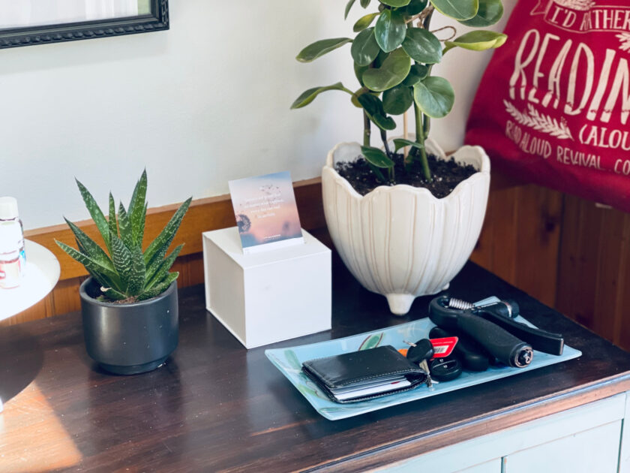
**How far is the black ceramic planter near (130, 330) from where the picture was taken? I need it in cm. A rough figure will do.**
111 cm

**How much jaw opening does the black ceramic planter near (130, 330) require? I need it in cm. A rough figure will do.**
9 cm

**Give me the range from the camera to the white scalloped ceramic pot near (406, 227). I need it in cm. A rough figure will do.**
118 cm

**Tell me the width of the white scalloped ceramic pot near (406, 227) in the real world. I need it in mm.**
171 mm

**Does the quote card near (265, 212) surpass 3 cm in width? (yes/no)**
yes

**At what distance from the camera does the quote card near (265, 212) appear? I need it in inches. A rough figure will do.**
48 in

